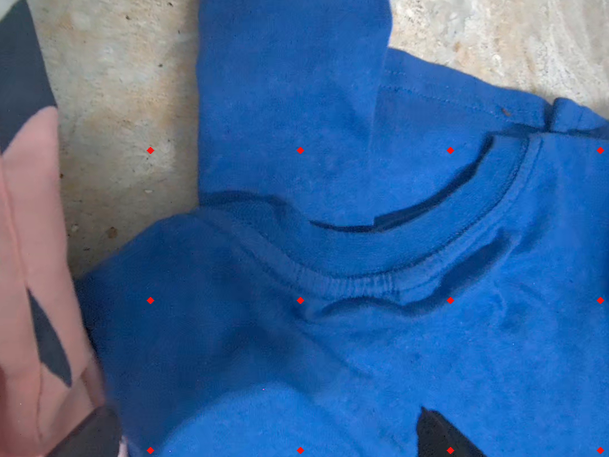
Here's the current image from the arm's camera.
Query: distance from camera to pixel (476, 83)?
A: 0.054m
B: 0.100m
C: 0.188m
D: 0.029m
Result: C
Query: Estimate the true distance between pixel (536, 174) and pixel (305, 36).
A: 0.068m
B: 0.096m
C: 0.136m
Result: C
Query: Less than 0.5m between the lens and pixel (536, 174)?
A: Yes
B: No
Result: A
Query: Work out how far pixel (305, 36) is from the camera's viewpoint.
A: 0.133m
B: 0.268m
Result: A
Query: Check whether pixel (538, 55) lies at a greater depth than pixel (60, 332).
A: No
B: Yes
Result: B
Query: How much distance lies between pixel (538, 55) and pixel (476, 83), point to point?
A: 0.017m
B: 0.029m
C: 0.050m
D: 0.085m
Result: C
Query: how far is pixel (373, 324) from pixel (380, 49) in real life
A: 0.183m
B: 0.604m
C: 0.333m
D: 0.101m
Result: D
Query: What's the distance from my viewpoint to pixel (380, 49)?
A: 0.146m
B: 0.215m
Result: A
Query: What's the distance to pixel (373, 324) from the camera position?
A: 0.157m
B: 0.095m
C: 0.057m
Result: A
